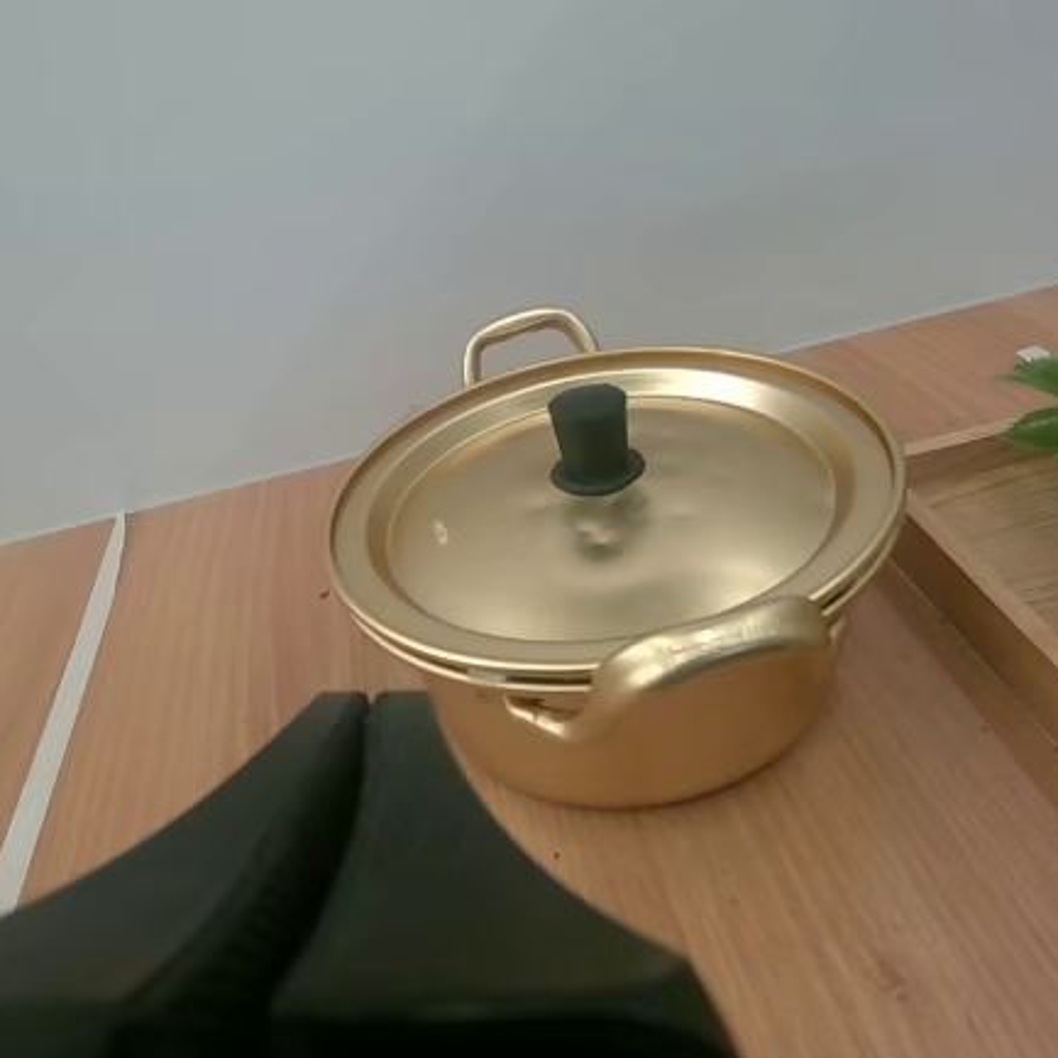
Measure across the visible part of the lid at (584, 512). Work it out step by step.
Physical size ≈ 16.9 cm
Opposite edges: (335, 583), (883, 427)
Apparent size = √((883 - 335)² + (583 - 427)²) = 570 px
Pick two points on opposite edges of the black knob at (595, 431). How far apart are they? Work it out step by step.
Physical size ≈ 3.2 cm
Opposite edges: (592, 384), (600, 494)
Apparent size = √((600 - 592)² + (494 - 384)²) = 110 px
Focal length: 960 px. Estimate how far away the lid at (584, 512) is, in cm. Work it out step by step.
Distance = focal length × physical size / apparent size = 960 × 16.9 / 570 = 28.5 cm
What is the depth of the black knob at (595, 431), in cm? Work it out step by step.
Distance = focal length × physical size / apparent size = 960 × 3.2 / 110 = 27.9 cm
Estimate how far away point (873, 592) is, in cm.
33.7
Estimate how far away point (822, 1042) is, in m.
0.214
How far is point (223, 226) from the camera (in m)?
0.434
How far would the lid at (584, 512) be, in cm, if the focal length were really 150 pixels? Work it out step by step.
Distance = focal length × physical size / apparent size = 150 × 16.9 / 570 = 4.4 cm
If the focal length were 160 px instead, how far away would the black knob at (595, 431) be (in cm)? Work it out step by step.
Distance = focal length × physical size / apparent size = 160 × 3.2 / 110 = 4.7 cm
